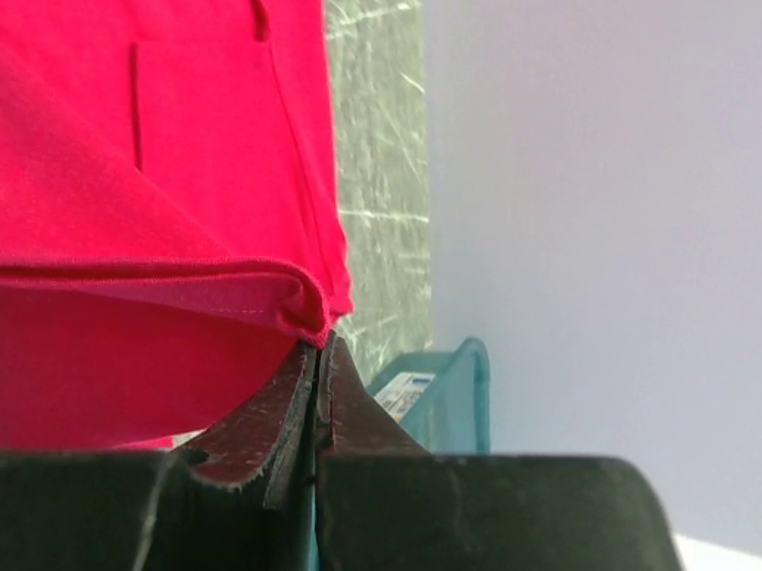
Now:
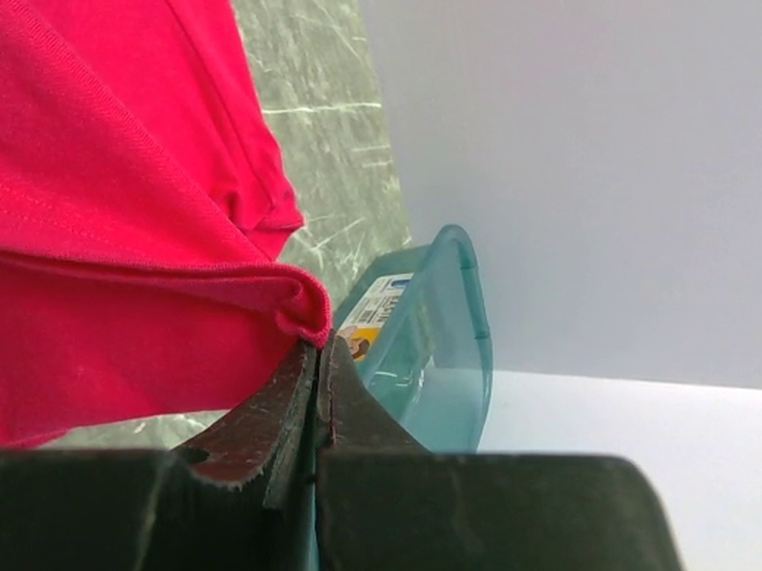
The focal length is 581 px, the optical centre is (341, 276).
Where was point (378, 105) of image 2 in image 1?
[426, 219]
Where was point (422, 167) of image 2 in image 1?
[455, 280]
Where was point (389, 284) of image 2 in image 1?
[410, 380]
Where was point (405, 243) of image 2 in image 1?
[426, 346]
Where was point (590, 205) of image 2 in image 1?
[601, 344]
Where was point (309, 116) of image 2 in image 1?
[370, 220]
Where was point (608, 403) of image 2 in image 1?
hidden
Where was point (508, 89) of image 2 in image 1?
[543, 229]
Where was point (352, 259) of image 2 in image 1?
[379, 351]
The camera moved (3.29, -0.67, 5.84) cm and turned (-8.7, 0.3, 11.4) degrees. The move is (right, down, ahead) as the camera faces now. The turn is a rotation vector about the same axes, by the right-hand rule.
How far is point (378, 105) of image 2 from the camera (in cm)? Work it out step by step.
In image 1: (426, 219)
Lens distortion: small
With the camera's turn undone = (426, 219) rotated by (8.7, -0.3, -11.4) degrees = (403, 112)
Parallax in x = 403 - 378 = 25 px
Pixels from centre = 403 - 341 = 62 px
Depth = (focal length · move right - pixels from centre · move ahead) / parallax = (581 · 3.29 - 62 · 5.84) / 25 = (1911.49 - 362.08) / 25 = 1549.41 / 25 = 62.0 cm
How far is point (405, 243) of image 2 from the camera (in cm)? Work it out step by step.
In image 1: (426, 346)
Lens distortion: small
With the camera's turn undone = (426, 346) rotated by (8.7, -0.3, -11.4) degrees = (426, 240)
Parallax in x = 426 - 405 = 21 px
Pixels from centre = 426 - 341 = 85 px
Depth = (focal length · move right - pixels from centre · move ahead) / parallax = (581 · 3.29 - 85 · 5.84) / 21 = (1911.49 - 496.4) / 21 = 1415.09 / 21 = 67.4 cm
